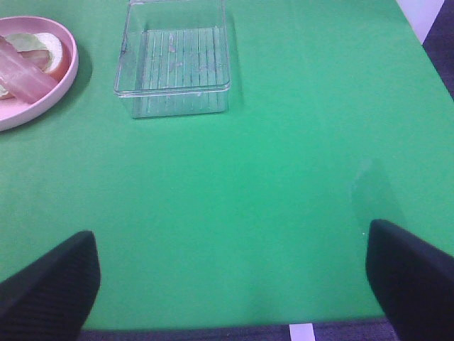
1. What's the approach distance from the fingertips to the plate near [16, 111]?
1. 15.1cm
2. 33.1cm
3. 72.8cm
2
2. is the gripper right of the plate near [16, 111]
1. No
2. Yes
2
